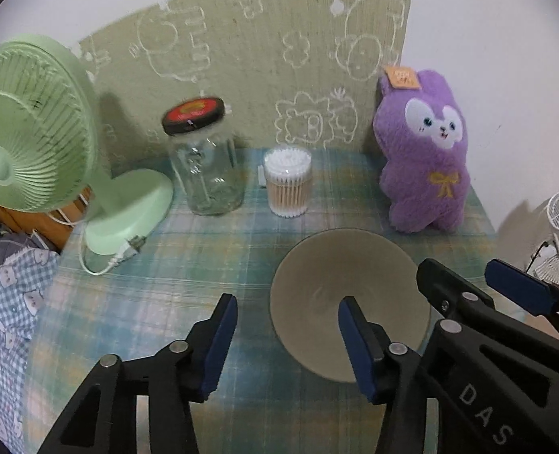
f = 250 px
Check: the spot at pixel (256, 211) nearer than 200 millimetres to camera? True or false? false
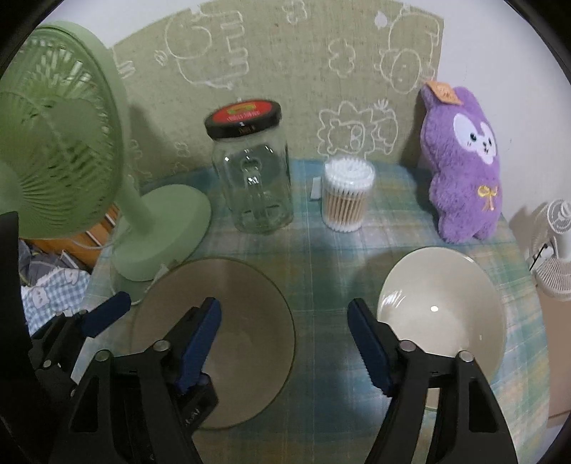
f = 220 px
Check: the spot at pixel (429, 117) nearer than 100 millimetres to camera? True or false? false
